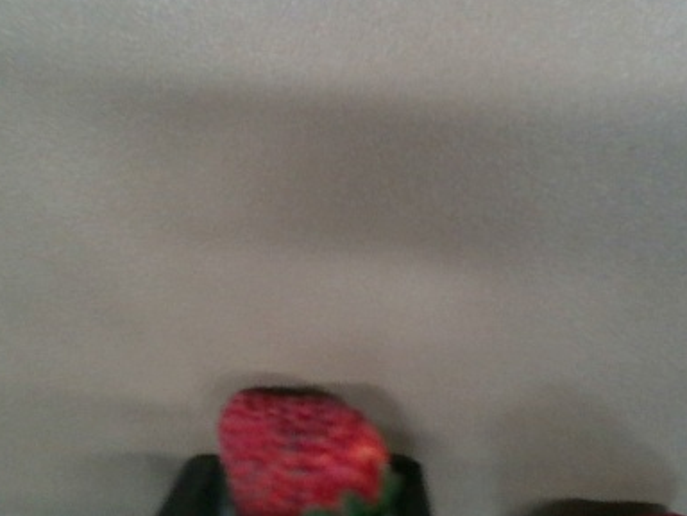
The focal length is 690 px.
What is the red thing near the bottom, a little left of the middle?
It is a strawberry.
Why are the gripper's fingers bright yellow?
They aren't yellow; they're black.
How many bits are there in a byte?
Eight bits
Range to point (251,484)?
The distance from the camera to point (251,484) is 135 mm.
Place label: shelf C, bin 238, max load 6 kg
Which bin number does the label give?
Bin 238
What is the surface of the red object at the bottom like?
Bumpy, with small dimples
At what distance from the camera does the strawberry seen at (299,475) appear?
From the look of it, the strawberry seen at (299,475) is 131 mm from the camera.
